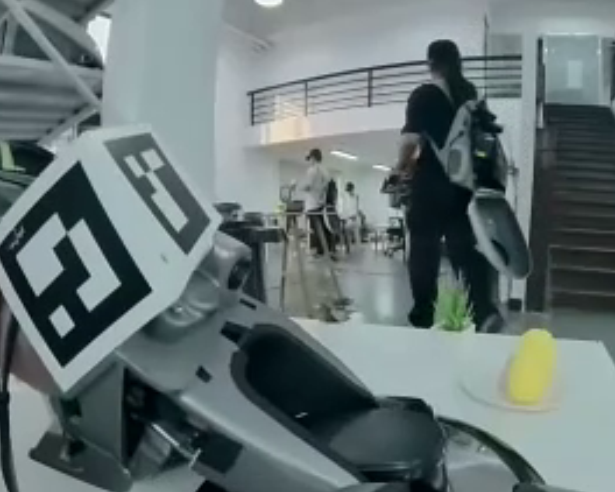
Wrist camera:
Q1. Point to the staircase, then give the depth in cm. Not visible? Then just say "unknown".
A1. (602,208), 261 cm

